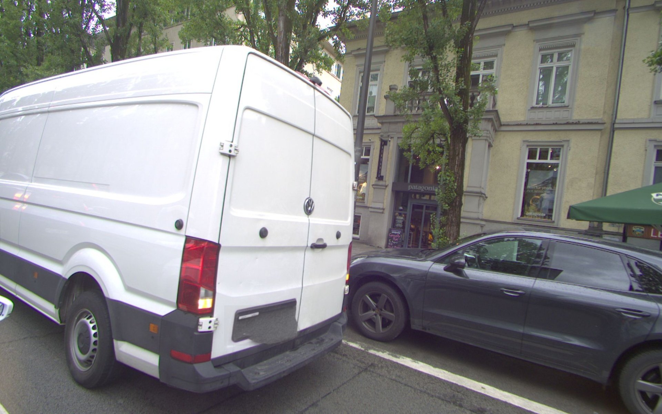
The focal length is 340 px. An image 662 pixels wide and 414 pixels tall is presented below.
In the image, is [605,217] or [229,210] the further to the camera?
[605,217]

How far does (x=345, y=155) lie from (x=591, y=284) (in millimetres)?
2778

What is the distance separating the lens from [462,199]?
8715 mm

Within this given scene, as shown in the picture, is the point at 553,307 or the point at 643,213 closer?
the point at 553,307

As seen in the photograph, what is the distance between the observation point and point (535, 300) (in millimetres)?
3490

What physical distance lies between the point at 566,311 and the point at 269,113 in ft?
10.9

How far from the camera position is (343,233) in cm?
324

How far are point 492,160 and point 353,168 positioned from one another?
12811mm

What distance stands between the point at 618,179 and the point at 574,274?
1184 cm

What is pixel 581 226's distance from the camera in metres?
12.6

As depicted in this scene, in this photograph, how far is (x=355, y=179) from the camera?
132 inches

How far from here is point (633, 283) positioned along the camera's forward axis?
326cm

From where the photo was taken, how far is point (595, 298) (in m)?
3.29

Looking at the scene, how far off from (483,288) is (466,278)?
19cm

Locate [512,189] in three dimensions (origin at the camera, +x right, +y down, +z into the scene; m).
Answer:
(7.33, -1.04, 13.86)

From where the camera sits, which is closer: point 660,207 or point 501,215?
point 660,207

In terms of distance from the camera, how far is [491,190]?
1427cm

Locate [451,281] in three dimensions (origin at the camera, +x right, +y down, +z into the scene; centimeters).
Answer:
(137, 71, 391)

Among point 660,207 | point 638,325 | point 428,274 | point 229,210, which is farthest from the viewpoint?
point 660,207

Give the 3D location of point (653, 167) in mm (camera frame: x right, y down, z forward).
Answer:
(11051, -1630, 11708)

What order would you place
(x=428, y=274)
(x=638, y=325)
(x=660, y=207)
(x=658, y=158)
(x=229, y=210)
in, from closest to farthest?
(x=229, y=210) → (x=638, y=325) → (x=428, y=274) → (x=660, y=207) → (x=658, y=158)

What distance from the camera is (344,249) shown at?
3.32 meters

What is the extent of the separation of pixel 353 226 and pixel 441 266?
53.0 inches
